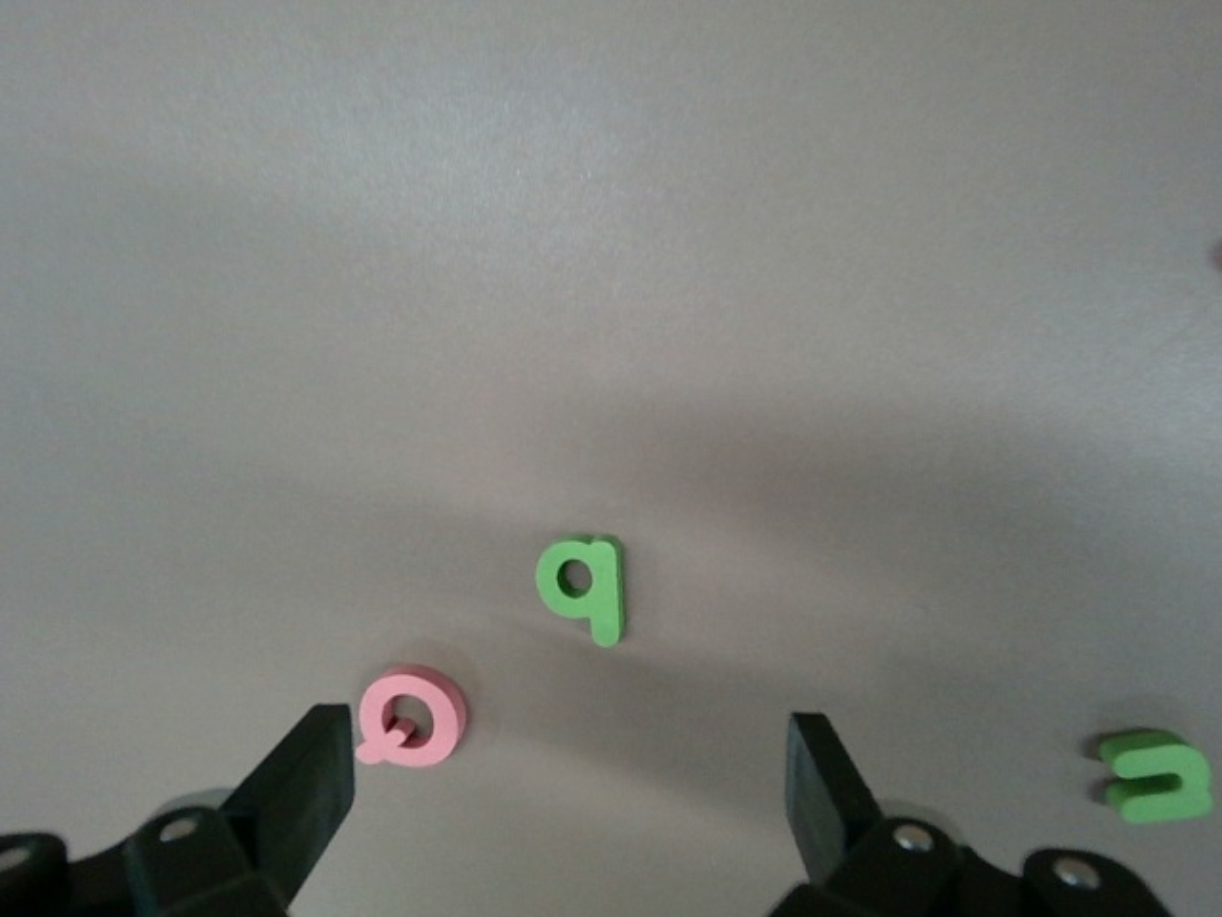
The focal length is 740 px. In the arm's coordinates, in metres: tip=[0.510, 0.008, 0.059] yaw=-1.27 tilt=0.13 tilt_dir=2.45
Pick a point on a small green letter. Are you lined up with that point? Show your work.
Small green letter: pixel (600, 602)
Where the gripper would land: (604, 642)
Error right in the image ~ 0.000 m
Error up in the image ~ 0.013 m
Image right, in the arm's axes = (cos(yaw), sin(yaw)) = (cos(-1.27), sin(-1.27)) = (0.296, -0.955)
Image up, in the arm's axes = (-sin(yaw), cos(yaw)) = (0.955, 0.296)
Move = error right * image right + error up * image up = 0.000 * (0.296, -0.955) + 0.013 * (0.955, 0.296) = (0.012, 0.004) m
New position = tip + move = (0.510, 0.008) + (0.012, 0.004) = (0.522, 0.012) m
Length of the move = sqrt(0.012**2 + 0.004**2) = 0.013 m
Lined up (within 0.02 m)? 0.013 < 0.02, so yes
